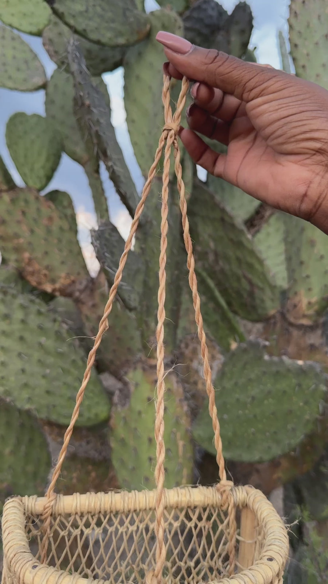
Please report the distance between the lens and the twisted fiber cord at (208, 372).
459 mm.
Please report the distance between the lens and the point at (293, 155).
500 mm.
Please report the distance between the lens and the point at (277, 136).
491 mm.
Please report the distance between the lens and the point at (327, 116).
461 mm.
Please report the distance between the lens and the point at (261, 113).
480 mm.
